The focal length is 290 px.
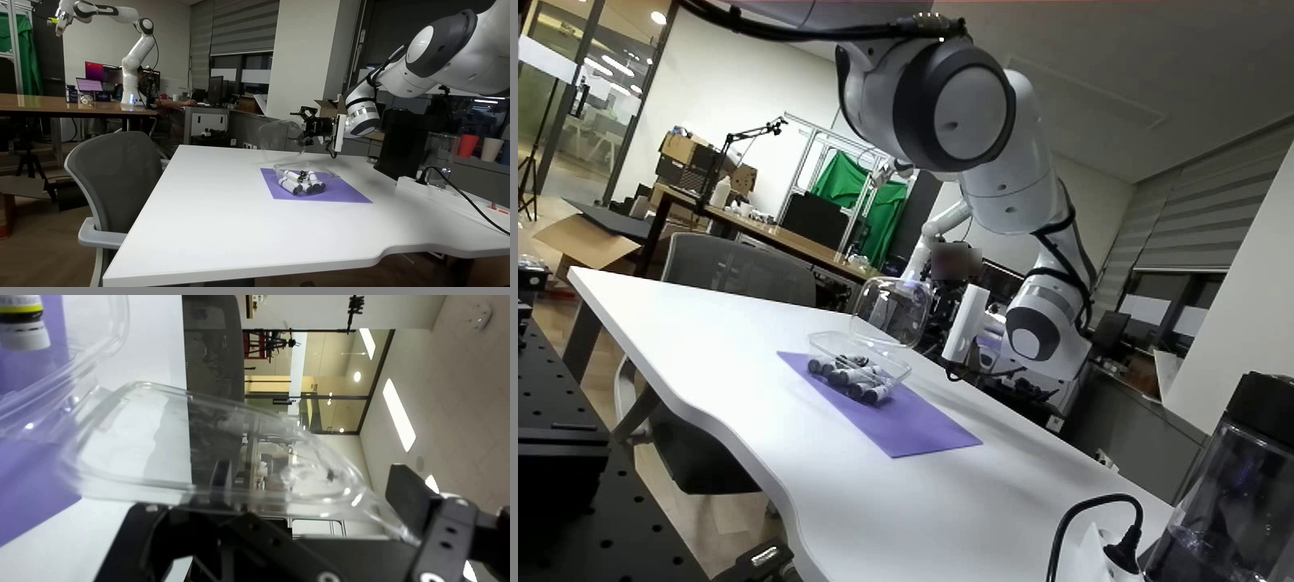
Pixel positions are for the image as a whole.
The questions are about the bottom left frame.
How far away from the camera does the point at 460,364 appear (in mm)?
2925

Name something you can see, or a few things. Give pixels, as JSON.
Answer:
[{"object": "clear bowl", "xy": [78, 366]}]

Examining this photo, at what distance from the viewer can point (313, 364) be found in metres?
4.95

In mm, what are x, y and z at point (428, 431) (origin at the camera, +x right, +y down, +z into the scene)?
(2036, -100, 3480)

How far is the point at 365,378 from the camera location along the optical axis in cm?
513.6

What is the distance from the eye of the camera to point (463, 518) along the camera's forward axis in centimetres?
10.3

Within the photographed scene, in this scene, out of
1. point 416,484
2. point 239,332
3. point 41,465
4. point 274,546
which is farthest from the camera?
point 239,332

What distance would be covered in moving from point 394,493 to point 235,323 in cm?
63.9

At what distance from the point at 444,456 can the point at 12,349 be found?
373.5cm

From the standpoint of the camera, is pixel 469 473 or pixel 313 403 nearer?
pixel 469 473

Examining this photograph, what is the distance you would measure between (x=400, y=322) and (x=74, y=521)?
12.749ft

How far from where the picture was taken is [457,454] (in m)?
2.94

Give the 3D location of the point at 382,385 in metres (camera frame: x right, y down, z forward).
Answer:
(2.104, -0.912, 4.879)

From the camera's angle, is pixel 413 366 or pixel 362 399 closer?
pixel 413 366

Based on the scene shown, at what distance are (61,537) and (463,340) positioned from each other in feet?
11.77

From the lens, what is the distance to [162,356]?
0.44 meters

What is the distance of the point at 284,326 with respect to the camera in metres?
3.34

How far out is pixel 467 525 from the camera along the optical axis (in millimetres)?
95
